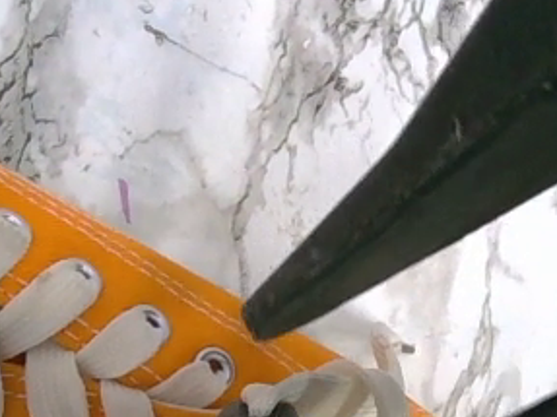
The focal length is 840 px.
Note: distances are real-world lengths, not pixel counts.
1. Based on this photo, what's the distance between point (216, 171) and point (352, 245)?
Looks like 14.1 cm.
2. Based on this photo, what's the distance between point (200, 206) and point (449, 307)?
Looks like 11.7 cm.
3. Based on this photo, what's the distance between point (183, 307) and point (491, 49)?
Looks like 9.8 cm.
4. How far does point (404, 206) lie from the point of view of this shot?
11.3 cm from the camera.
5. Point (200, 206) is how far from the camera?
Estimated at 25.0 cm.
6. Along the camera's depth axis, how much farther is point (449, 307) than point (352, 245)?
Around 19.9 cm, I think.
